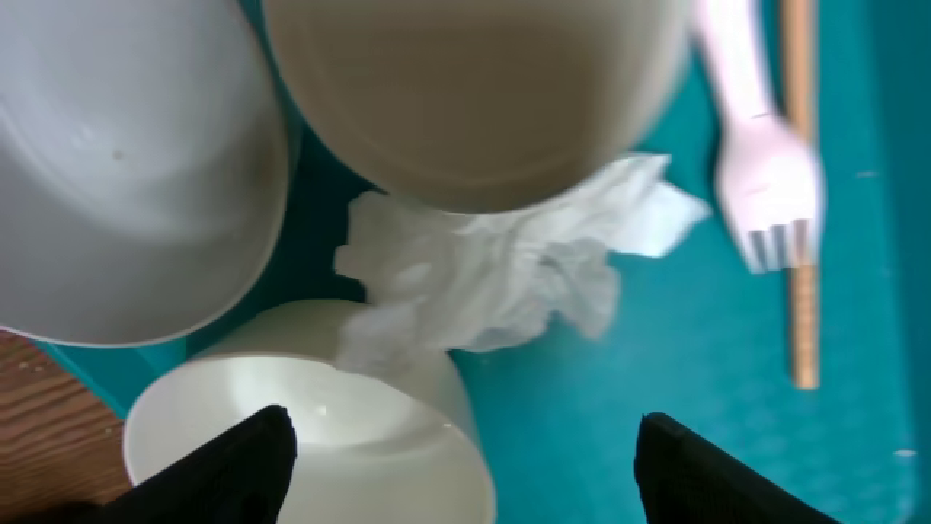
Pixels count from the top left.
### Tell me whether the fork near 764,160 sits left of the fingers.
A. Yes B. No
B.

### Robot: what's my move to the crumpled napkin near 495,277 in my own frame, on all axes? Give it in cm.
1 cm right, then 1 cm up, then 5 cm forward.

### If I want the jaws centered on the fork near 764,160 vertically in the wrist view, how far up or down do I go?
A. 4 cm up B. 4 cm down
A.

